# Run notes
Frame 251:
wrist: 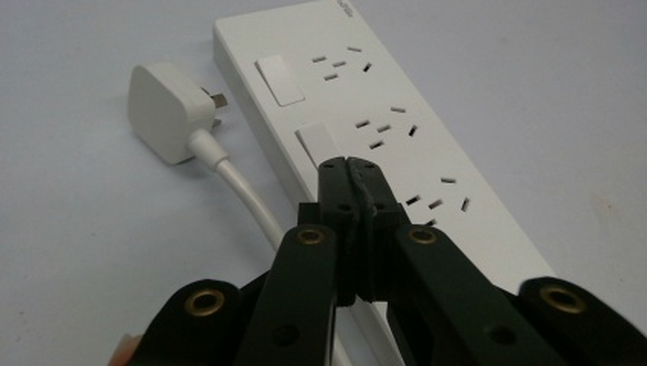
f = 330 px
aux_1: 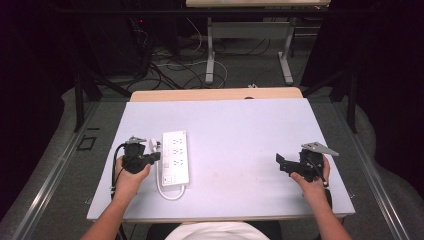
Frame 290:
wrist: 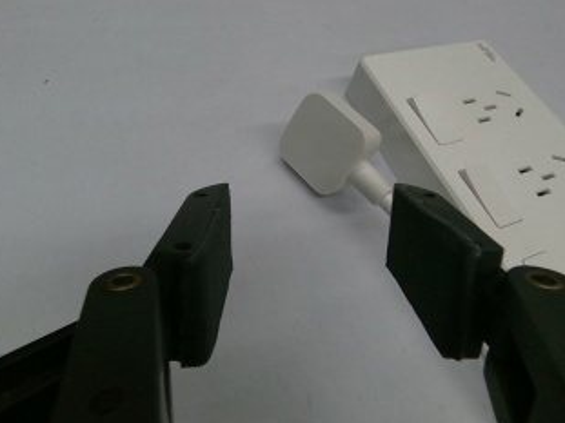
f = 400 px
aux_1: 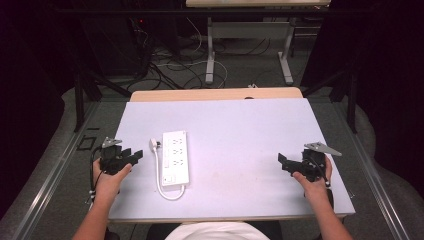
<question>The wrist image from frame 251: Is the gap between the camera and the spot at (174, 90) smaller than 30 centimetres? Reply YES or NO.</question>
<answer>YES.</answer>
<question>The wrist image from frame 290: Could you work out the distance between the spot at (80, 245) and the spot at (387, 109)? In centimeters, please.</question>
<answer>14.9 centimetres.</answer>
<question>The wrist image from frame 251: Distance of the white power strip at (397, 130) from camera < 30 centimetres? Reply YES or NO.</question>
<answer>YES.</answer>
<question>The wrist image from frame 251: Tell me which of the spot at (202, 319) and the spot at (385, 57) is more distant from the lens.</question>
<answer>The spot at (385, 57).</answer>
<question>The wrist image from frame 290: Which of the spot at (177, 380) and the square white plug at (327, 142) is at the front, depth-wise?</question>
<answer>The spot at (177, 380).</answer>
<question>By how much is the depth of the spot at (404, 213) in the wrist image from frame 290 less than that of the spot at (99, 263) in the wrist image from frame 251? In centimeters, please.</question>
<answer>3.6 centimetres.</answer>
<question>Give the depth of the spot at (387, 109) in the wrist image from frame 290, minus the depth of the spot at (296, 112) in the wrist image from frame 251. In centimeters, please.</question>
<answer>3.2 centimetres.</answer>
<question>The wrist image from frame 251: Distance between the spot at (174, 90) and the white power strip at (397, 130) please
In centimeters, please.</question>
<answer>10.3 centimetres.</answer>
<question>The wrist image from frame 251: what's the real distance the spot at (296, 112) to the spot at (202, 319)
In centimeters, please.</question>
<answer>11.7 centimetres.</answer>
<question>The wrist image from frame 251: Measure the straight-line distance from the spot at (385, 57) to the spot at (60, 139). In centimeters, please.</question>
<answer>16.9 centimetres.</answer>
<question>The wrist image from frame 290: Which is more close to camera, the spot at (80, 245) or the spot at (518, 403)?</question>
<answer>The spot at (518, 403).</answer>
